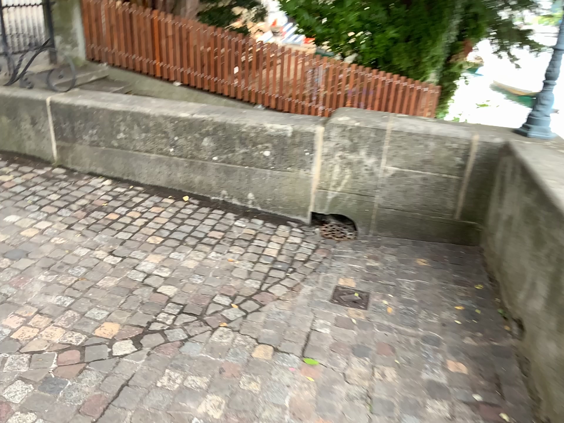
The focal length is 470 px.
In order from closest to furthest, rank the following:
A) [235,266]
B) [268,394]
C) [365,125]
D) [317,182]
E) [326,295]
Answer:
[268,394]
[326,295]
[235,266]
[365,125]
[317,182]

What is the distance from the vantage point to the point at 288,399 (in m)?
1.84

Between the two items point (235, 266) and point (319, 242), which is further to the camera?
point (319, 242)

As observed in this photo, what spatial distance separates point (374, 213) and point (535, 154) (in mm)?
1126

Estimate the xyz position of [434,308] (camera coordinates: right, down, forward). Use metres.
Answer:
(0.85, 0.52, 2.54)

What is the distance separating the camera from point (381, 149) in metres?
3.24

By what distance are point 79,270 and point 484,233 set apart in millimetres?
2543

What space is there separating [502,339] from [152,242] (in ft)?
6.70

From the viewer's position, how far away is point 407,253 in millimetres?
3174

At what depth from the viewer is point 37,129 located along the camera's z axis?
3748 mm

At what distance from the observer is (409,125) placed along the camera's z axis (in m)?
3.16

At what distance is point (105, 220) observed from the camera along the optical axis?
3.09 metres

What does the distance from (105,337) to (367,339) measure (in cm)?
121

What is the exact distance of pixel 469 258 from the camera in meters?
3.15

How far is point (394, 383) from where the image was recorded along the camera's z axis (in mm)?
1963

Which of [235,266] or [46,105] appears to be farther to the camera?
[46,105]

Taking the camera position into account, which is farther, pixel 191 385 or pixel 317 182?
pixel 317 182

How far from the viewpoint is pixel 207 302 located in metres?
2.43

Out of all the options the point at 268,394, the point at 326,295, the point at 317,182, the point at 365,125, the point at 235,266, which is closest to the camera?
the point at 268,394

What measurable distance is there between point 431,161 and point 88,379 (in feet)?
8.05

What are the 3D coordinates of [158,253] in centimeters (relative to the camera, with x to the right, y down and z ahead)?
(-72, 25, 282)

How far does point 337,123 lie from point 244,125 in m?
0.67

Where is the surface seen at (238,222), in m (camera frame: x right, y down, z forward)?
(-0.28, 0.08, 3.36)
